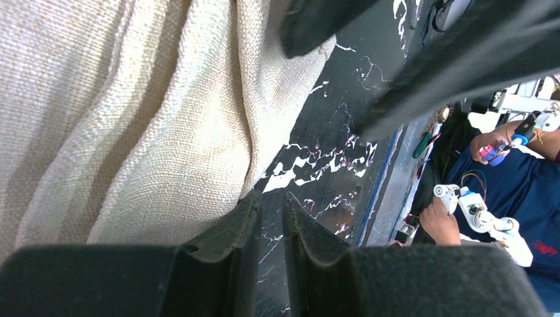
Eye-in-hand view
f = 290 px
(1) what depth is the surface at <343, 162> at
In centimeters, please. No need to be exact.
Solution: 25 cm
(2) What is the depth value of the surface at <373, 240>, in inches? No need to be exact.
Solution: 20 in
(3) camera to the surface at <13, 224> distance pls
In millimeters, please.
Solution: 72 mm
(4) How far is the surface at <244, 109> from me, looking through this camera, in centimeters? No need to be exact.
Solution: 11 cm
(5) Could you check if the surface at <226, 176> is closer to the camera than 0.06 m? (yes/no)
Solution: no
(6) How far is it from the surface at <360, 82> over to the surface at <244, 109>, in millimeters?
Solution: 143 mm
